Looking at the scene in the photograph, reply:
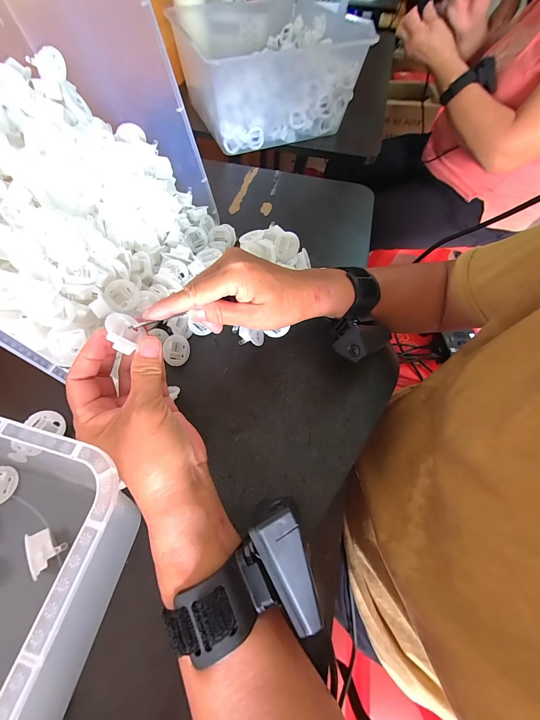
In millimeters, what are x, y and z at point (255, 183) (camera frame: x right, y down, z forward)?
(-27, -313, 487)

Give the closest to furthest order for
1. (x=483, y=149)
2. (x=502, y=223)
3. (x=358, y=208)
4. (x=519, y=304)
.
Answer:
(x=519, y=304) < (x=358, y=208) < (x=483, y=149) < (x=502, y=223)

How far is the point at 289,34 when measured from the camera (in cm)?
57.4

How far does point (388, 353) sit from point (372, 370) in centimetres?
3.4

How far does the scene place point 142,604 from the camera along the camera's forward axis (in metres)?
0.23

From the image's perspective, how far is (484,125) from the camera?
605 millimetres

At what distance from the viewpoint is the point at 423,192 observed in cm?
79.2

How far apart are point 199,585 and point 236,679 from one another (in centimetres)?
4.7

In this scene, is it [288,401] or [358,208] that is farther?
[358,208]

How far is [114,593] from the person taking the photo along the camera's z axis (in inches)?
9.06

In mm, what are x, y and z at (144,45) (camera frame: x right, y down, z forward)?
(-121, -303, 250)

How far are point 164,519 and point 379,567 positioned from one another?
233 millimetres

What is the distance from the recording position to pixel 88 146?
0.28 m

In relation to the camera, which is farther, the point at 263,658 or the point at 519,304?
the point at 519,304

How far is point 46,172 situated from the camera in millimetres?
246

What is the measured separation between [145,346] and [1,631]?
0.25m

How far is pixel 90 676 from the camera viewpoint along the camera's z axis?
0.21 meters

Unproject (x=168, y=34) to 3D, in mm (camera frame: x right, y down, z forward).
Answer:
(-227, -724, 579)

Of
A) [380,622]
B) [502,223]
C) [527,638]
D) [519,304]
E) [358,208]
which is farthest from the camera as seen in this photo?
[502,223]

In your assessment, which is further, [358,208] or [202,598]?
[358,208]

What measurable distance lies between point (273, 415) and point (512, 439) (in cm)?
18.1

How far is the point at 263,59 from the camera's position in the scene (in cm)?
47.7

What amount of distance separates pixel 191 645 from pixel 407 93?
1548 millimetres
